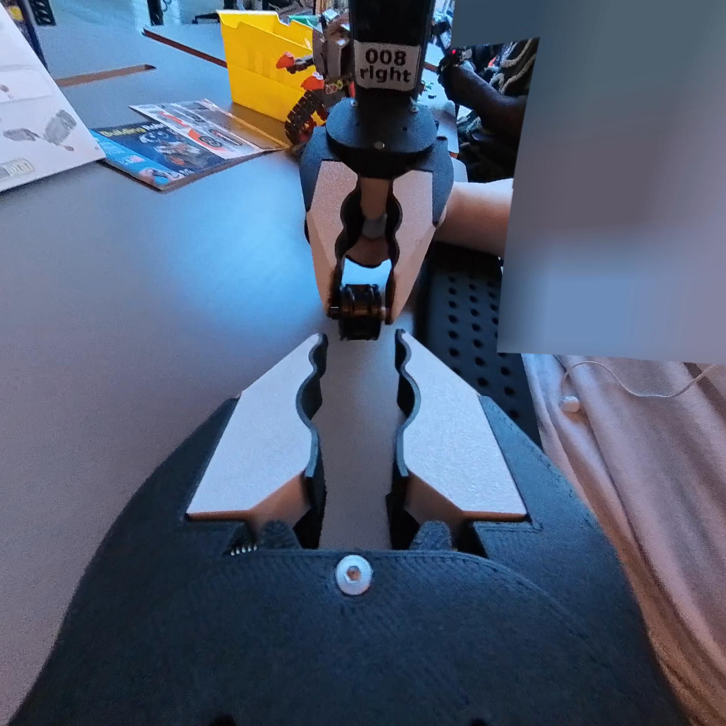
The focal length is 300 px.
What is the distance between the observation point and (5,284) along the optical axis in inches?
7.98

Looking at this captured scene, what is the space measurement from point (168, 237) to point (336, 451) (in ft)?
0.80

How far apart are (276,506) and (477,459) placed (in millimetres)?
48

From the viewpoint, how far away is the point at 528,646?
0.140 ft

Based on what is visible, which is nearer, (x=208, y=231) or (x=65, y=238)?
(x=65, y=238)

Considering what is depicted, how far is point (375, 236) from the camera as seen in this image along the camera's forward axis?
0.24 meters

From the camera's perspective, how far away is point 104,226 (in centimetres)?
26.0

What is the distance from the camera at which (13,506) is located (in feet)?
0.45

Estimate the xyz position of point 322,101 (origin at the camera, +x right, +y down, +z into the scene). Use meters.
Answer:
(-0.056, -0.362, 0.422)

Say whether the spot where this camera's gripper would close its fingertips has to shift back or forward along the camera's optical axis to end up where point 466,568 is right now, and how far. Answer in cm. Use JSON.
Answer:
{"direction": "back", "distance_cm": 10.2}

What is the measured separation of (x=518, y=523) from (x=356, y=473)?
0.14 metres

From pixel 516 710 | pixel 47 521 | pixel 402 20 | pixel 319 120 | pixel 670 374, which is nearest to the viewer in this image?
pixel 516 710

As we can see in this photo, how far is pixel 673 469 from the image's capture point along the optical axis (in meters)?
0.17

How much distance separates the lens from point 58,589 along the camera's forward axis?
0.13 m

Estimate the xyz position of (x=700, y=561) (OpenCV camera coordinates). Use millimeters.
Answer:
(168, 99, 152)

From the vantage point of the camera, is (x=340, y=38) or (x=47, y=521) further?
(x=340, y=38)

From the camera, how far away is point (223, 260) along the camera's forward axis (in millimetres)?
275

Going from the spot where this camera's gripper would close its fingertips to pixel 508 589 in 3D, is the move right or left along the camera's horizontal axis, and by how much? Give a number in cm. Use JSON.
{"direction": "right", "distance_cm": 2.4}

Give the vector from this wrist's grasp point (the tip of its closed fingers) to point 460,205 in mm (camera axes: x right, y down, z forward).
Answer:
(106, -155, 176)

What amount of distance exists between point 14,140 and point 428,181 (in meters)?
0.34

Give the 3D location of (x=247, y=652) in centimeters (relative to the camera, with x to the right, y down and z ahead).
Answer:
(-1.6, 4.0, 4.2)

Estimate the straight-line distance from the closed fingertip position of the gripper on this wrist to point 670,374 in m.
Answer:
0.19

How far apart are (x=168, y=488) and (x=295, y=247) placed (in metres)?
0.29

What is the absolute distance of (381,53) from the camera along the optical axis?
17.8 centimetres

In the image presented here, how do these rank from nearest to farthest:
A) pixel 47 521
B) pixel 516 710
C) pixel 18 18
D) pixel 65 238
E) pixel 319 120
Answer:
pixel 516 710 → pixel 47 521 → pixel 65 238 → pixel 18 18 → pixel 319 120

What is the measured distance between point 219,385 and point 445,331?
18.5 cm
